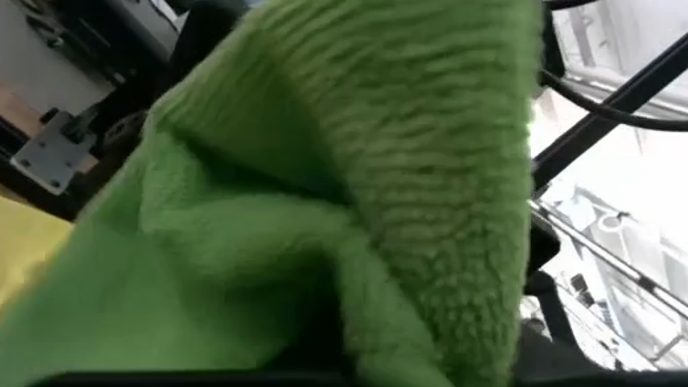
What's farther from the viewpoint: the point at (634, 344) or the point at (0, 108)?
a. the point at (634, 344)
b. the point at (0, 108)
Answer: a
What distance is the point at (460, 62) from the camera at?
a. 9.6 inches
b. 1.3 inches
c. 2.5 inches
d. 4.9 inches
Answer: c
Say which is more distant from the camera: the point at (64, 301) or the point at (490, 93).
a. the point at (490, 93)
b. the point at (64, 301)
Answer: b
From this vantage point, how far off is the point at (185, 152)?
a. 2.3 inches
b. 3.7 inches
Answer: b
